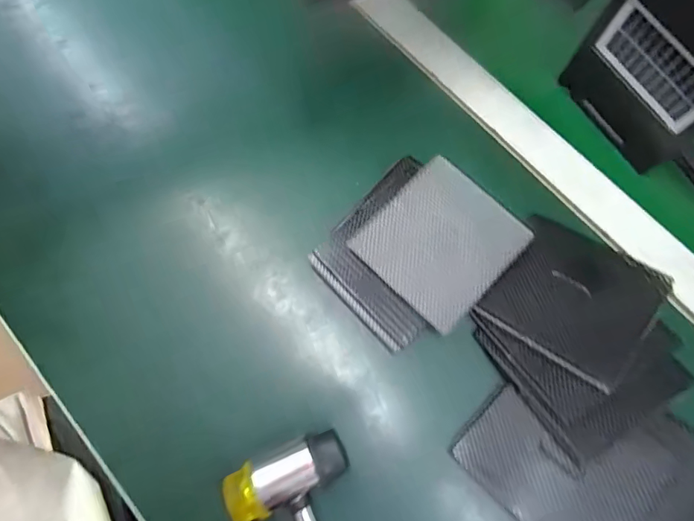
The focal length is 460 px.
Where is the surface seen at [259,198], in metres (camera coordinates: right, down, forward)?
(-0.108, -0.077, 0.565)

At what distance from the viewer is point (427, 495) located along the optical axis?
0.378 m

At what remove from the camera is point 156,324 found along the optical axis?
45.3 centimetres

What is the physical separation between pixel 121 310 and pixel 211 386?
113 mm

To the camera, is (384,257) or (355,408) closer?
(384,257)

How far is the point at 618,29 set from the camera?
0.342m

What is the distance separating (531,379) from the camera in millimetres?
319

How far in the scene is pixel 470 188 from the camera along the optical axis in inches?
14.09

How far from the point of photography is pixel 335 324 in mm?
498

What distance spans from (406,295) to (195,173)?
0.348 m

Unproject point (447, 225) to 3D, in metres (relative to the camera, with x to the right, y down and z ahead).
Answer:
(0.077, -0.027, 0.353)

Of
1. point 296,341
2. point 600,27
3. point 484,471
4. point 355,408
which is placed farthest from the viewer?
point 296,341

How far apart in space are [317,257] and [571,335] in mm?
190

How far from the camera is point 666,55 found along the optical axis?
322 mm

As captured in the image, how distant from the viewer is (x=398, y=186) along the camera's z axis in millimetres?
363

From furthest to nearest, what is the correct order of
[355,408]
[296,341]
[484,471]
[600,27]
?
[296,341], [355,408], [600,27], [484,471]

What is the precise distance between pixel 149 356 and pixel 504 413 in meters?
0.326

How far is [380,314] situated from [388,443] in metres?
0.151

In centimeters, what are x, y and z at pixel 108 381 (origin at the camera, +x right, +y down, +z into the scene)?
(-22.2, 11.2, 42.5)

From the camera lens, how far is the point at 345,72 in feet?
1.681

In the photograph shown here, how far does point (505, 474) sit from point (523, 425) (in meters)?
0.035

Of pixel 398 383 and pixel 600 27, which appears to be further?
pixel 398 383

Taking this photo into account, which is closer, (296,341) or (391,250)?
(391,250)
